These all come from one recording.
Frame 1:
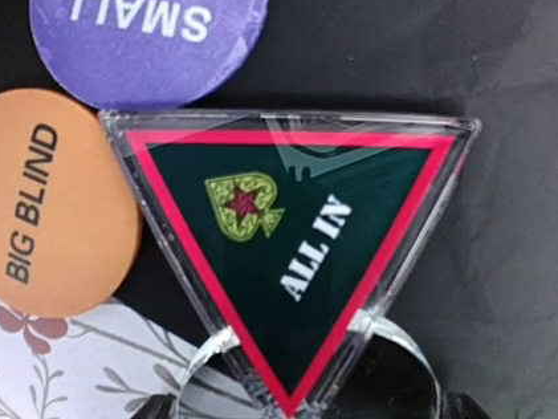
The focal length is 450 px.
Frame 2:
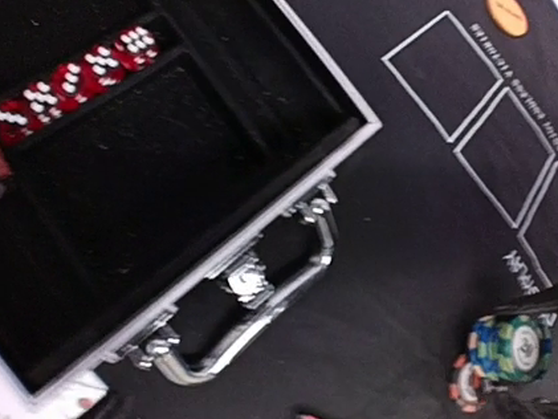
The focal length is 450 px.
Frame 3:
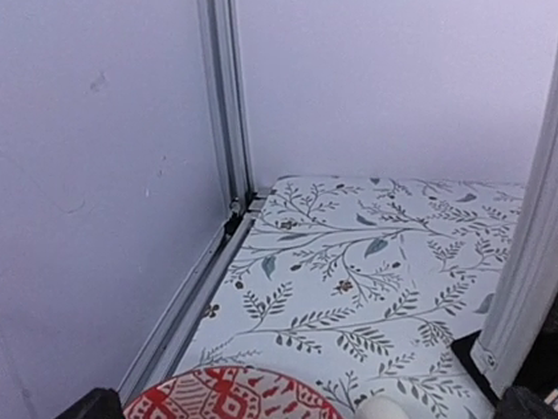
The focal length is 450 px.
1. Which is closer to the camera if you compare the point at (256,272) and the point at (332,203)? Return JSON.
{"answer": "point at (256,272)"}
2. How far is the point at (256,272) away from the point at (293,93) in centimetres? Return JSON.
{"answer_cm": 21.0}
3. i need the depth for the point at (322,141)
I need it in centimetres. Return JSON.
{"answer_cm": 50.5}
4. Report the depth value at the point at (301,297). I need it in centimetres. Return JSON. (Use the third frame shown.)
{"answer_cm": 35.0}
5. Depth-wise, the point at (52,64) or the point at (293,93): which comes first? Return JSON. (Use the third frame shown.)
{"answer": "point at (52,64)"}
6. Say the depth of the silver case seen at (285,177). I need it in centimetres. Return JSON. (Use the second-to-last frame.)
{"answer_cm": 19.4}
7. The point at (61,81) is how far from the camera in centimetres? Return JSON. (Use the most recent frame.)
{"answer_cm": 26.3}
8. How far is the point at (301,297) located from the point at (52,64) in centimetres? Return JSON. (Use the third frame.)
{"answer_cm": 24.7}
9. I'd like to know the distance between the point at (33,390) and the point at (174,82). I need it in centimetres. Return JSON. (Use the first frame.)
{"answer_cm": 8.4}
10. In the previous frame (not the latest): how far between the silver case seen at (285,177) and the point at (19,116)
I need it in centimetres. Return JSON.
{"answer_cm": 12.1}
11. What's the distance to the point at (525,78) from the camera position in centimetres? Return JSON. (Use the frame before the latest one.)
{"answer_cm": 33.5}
